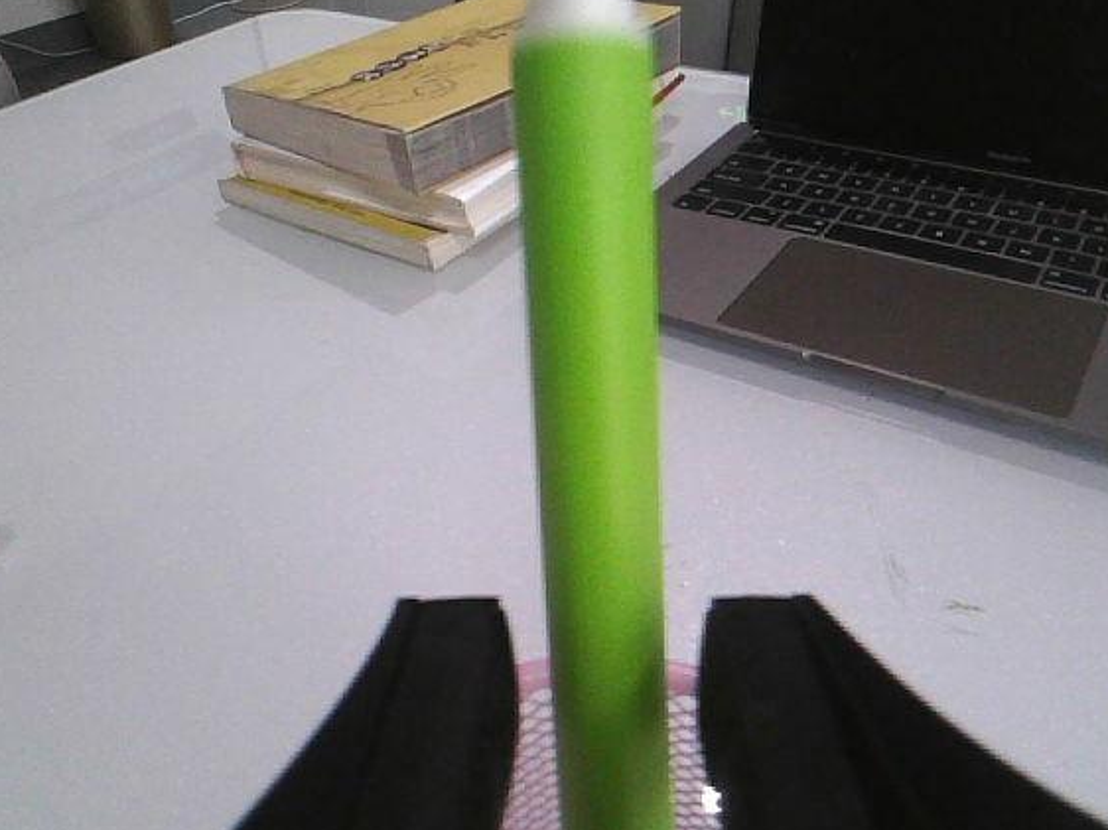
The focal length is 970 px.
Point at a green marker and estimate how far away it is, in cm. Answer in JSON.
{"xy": [582, 48], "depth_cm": 9.1}
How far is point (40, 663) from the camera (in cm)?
29.5
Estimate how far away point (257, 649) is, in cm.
29.4
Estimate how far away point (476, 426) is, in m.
0.375
